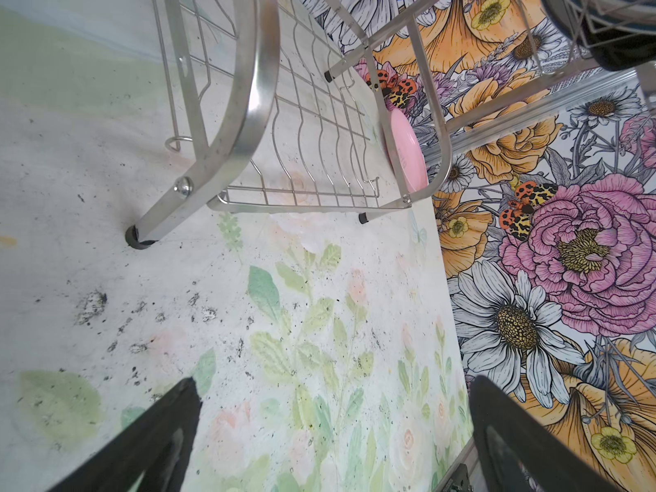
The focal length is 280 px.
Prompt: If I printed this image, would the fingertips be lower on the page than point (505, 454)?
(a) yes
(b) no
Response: b

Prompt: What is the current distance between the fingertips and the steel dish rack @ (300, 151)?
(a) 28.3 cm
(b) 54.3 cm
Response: a

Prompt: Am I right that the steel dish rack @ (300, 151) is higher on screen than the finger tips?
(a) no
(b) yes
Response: b

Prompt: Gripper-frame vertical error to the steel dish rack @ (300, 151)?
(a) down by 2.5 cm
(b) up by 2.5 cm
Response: b

